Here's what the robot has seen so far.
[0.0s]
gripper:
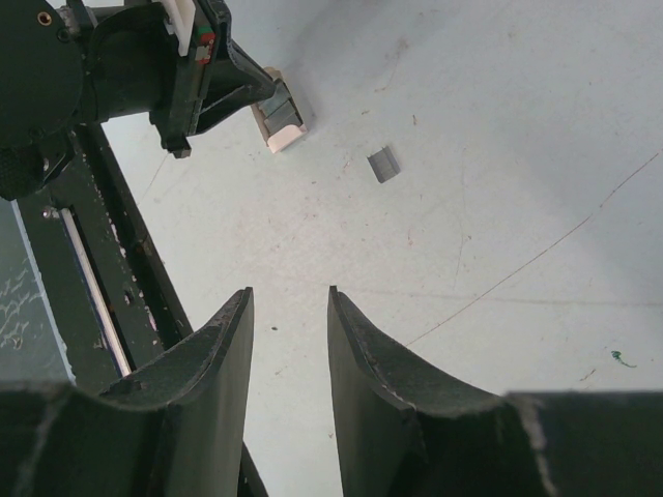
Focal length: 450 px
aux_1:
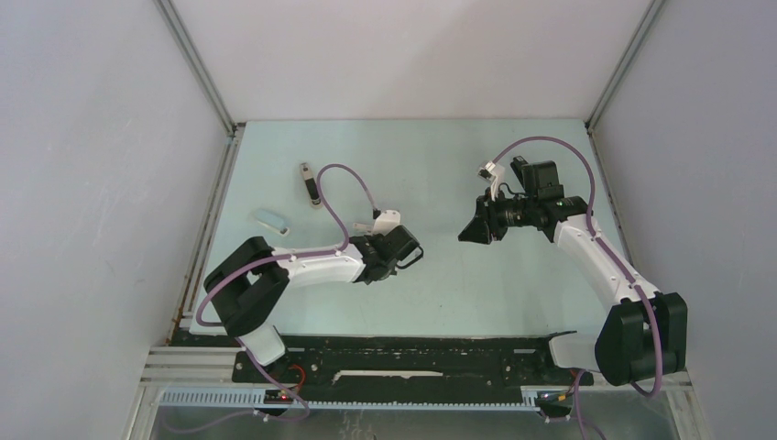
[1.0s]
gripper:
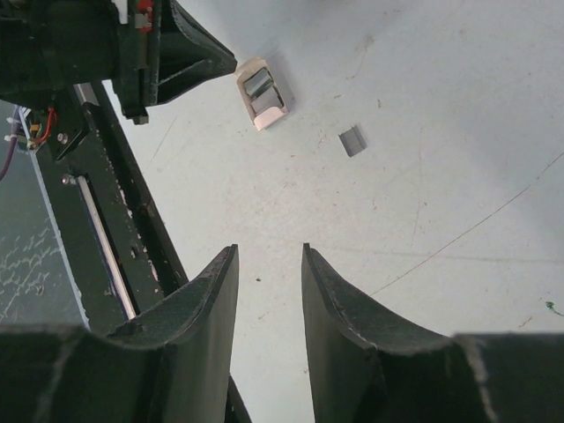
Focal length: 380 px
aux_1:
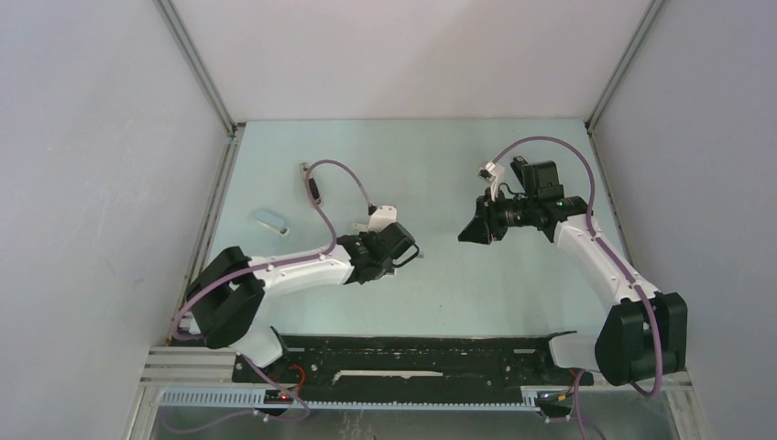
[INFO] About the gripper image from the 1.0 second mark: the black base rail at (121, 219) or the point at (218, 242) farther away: The black base rail at (121, 219)
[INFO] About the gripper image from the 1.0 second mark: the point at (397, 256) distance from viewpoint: 0.290 m
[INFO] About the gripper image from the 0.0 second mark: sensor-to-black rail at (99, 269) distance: 0.426 m
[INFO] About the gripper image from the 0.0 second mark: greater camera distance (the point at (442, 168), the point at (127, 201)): The point at (127, 201)
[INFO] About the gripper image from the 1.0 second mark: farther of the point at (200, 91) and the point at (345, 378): The point at (200, 91)
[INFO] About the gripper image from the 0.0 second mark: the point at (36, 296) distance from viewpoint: 0.460 m
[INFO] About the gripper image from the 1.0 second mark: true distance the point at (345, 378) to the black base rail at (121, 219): 0.419 m
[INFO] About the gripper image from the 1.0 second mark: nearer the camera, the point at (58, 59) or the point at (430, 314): The point at (58, 59)
